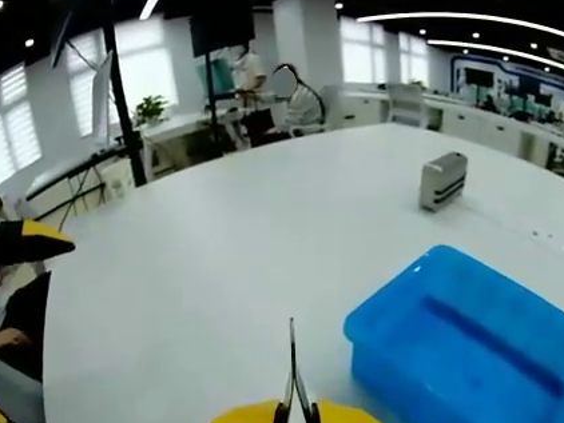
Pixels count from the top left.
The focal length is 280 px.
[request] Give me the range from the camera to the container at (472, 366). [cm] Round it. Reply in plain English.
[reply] Its depth is about 15 centimetres.
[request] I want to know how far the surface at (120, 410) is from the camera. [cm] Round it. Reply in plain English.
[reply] I'd say 14 centimetres.
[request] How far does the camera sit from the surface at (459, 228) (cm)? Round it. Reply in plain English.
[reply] Around 32 centimetres.
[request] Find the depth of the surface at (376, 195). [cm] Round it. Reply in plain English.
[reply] 42 centimetres or so.
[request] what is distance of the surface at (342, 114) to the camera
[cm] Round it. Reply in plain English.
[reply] Maybe 349 centimetres.
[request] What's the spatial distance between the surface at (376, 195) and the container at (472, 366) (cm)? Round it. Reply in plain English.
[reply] Looks like 30 centimetres.
